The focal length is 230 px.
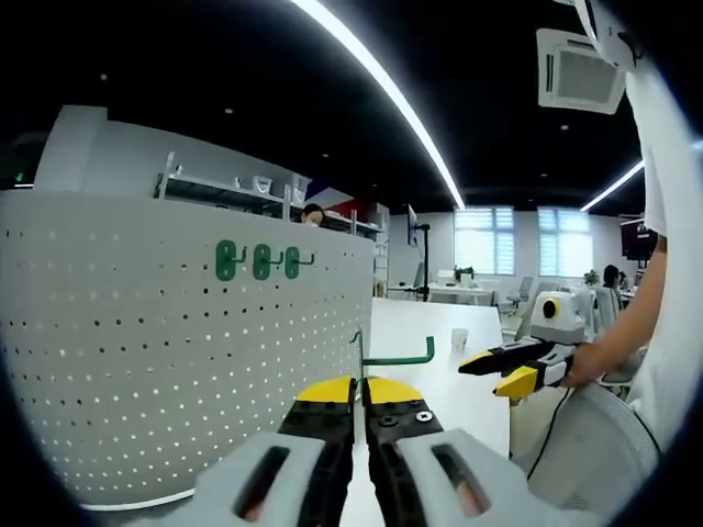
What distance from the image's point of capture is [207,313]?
0.21 metres

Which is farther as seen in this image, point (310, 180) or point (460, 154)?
point (310, 180)

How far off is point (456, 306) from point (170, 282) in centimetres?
188.2

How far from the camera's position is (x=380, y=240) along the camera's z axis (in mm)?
4852

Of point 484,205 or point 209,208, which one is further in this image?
point 484,205

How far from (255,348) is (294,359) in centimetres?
7.8

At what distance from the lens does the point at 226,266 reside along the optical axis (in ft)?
0.76

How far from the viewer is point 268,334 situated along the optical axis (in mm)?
283

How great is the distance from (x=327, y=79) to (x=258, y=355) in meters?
2.41

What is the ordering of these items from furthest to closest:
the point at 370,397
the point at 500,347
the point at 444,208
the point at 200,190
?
the point at 444,208 → the point at 200,190 → the point at 500,347 → the point at 370,397

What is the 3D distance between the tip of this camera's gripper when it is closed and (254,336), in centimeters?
19.0

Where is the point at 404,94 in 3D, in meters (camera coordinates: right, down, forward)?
(0.475, -1.648, 1.730)

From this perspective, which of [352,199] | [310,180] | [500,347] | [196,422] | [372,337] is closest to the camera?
[196,422]

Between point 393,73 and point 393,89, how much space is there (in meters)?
0.30

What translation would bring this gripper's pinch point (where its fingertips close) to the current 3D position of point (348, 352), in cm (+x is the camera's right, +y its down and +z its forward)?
(-1.0, 12.2, 32.6)

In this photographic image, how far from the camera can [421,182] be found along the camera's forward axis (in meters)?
4.39

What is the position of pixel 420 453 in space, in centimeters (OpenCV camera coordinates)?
(1.7, 4.9, 4.5)

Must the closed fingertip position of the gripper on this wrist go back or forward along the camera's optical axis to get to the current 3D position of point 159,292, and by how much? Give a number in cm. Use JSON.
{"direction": "forward", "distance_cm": 4.0}

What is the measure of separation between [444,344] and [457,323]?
39.5cm

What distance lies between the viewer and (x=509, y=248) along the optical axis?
489.9 centimetres

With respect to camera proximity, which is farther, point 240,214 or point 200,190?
point 200,190

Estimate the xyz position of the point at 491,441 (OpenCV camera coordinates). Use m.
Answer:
(0.252, 0.321, 0.281)

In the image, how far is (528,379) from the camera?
150mm

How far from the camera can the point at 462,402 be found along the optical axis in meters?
0.44

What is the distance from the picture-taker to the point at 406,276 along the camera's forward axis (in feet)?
18.25

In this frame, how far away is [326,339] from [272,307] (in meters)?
0.14

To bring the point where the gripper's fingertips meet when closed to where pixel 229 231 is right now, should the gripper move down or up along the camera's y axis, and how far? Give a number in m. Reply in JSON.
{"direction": "up", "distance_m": 0.092}
